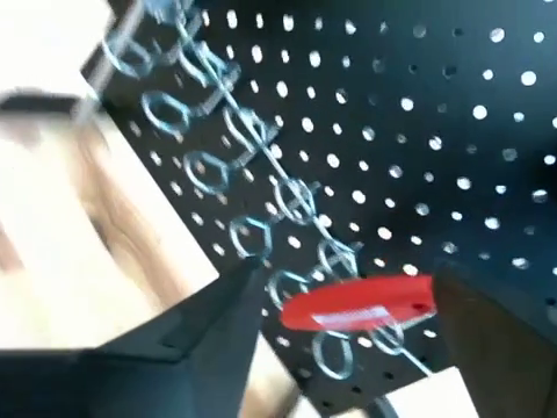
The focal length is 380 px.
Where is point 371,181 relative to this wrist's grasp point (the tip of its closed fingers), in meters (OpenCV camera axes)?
(0.031, -0.034, 0.099)

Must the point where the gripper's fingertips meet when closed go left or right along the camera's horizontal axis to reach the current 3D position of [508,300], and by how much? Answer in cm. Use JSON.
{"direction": "right", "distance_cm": 2.6}

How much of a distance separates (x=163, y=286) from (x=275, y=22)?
177 mm

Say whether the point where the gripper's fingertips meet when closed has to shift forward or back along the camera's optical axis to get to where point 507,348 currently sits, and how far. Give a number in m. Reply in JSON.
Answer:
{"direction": "back", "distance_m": 0.041}

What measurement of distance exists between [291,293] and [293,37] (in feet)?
0.499

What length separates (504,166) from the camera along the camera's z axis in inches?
6.91

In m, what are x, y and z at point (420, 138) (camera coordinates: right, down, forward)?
(0.074, -0.037, 0.190)

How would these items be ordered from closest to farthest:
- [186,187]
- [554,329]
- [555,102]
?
[554,329] < [555,102] < [186,187]

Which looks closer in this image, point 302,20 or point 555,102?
point 555,102

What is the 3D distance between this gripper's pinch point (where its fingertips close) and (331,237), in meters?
0.115

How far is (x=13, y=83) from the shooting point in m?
0.265

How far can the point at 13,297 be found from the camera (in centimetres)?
19.1

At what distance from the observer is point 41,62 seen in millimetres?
293

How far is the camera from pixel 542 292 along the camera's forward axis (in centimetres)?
17.8

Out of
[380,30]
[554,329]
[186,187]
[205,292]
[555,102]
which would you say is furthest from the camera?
[186,187]

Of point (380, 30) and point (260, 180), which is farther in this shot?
point (260, 180)

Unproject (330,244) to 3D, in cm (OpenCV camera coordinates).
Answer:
(3.1, 2.1, 22.3)

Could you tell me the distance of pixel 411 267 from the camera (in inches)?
8.11

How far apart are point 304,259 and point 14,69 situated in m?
0.235

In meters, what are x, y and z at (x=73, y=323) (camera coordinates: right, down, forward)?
(-0.104, 0.059, 0.203)

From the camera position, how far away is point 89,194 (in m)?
0.256

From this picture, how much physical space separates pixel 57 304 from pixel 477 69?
239 millimetres

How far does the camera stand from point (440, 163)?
0.188 m

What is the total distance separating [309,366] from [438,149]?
162 millimetres

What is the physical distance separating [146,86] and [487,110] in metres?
0.205

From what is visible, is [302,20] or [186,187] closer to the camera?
[302,20]

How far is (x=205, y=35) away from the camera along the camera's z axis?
8.83 inches
